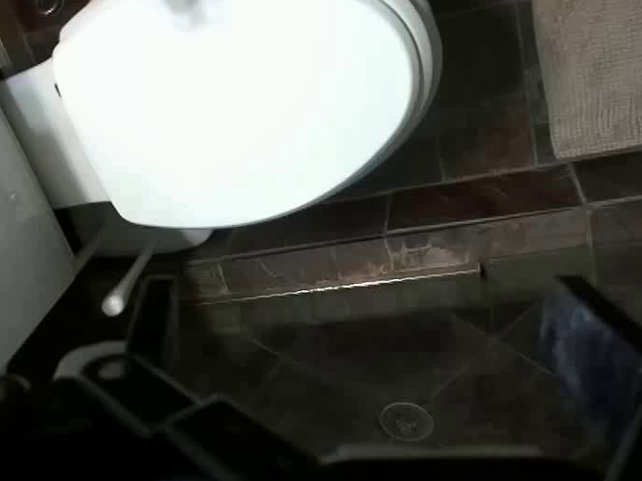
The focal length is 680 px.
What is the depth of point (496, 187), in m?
1.152
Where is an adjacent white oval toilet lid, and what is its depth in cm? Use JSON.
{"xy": [232, 89], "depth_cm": 83.4}
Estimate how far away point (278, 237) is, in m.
1.214
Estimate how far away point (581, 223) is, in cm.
107.8
